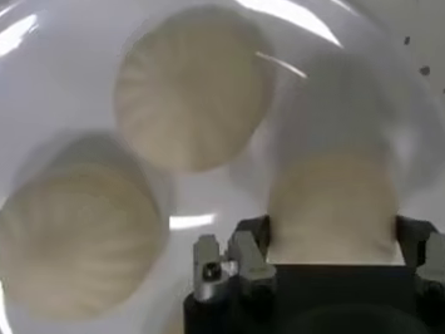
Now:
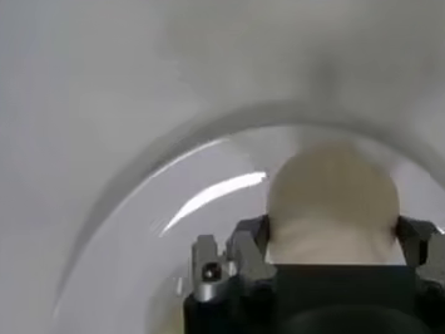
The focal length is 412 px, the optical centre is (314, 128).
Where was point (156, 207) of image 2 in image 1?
[19, 67]
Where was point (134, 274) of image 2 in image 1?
[0, 157]
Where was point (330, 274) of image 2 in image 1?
on the gripper
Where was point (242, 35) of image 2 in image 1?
out of view
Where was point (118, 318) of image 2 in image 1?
out of view
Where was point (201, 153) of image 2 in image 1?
out of view
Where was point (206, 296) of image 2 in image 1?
on the gripper
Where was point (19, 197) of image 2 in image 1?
out of view
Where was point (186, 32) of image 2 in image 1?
out of view
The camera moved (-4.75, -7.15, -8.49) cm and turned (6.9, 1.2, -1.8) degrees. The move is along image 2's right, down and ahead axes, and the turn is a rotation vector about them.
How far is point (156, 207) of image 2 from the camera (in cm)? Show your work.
Same point in image 1: (19, 67)
Lens distortion: small
Corrected for the turn = (19, 67) rotated by (-6.9, -1.2, 1.8) degrees = (11, 107)
Disparity in x = 11 - 156 = -145 px
Pixels from centre = 11 - 314 = -303 px
Depth = (focal length * move right - pixels from centre * move ahead) / disparity = (412 * (-4.75) - (-303) * (-8.49)) / (-145) = (-1957 - 2572.47) / (-145) = -4529.47 / (-145) = 31.2 cm
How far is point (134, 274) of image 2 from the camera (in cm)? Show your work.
Same point in image 1: (0, 157)
Lens distortion: small
Corrected for the turn = (0, 157) rotated by (-6.9, -1.2, 1.8) degrees = (-20, 198)
Disparity in x = -20 - 134 = -154 px
Pixels from centre = -20 - 314 = -334 px
Depth = (focal length * move right - pixels from centre * move ahead) / disparity = (412 * (-4.75) - (-334) * (-8.49)) / (-154) = (-1957 - 2835.66) / (-154) = -4792.66 / (-154) = 31.1 cm
